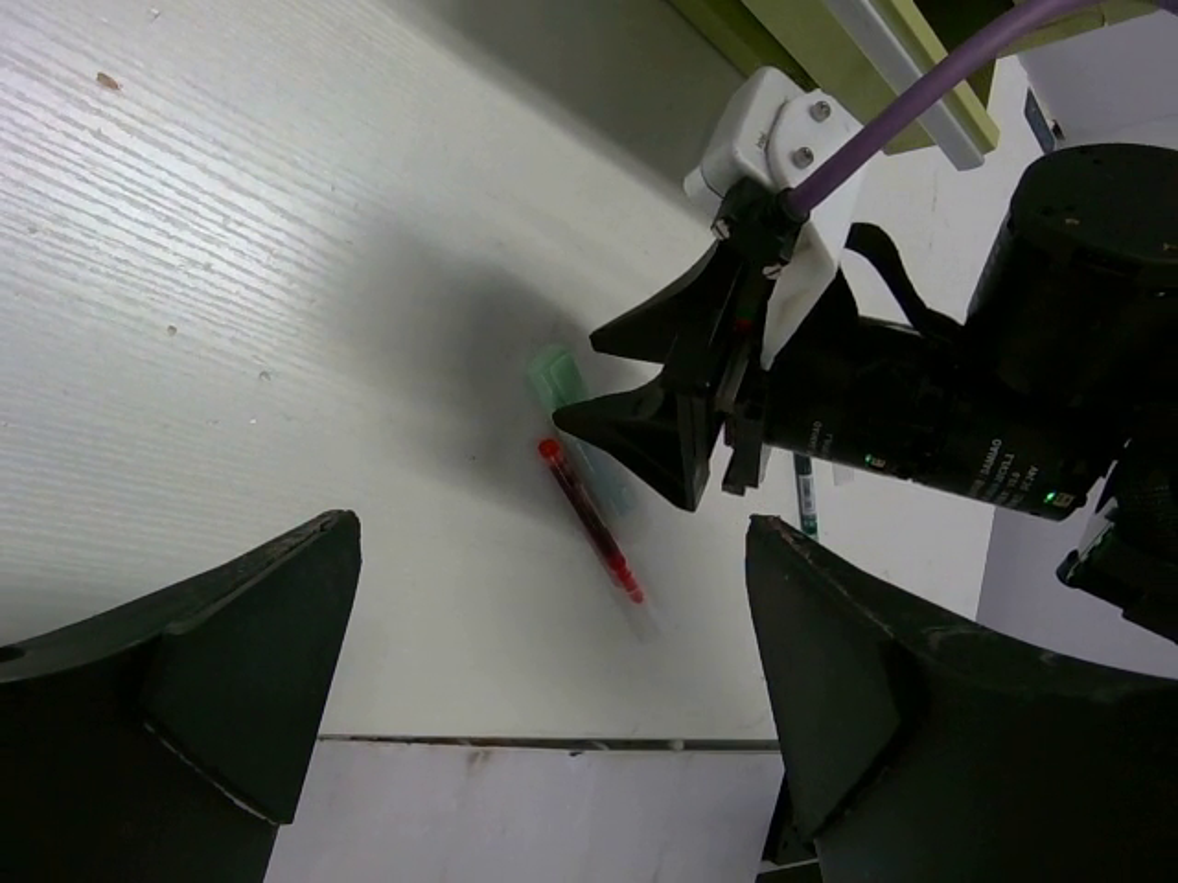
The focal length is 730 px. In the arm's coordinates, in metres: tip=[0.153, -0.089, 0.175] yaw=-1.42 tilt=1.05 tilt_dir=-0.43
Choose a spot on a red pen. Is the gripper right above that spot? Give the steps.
Red pen: at (602, 541)
Where the gripper would land: (256, 471)
Offset right in the picture ≈ 0.172 m
Offset up in the picture ≈ -0.048 m
Picture right, in the arm's axes = (cos(yaw), sin(yaw)) = (cos(-1.42), sin(-1.42)) = (0.150, -0.989)
Picture up, in the arm's axes = (-sin(yaw), cos(yaw)) = (0.989, 0.150)
Move = offset right * picture right + offset up * picture up = 0.172 * (0.150, -0.989) + (-0.048) * (0.989, 0.150) = (-0.022, -0.177) m
New position = tip + move = (0.153, -0.089) + (-0.022, -0.177) = (0.131, -0.266) m
Length of the move = sqrt((-0.022)^2 + (-0.177)^2) = 0.178 m
Lined up (within 0.02 m)? 0.178 >= 0.02, so no
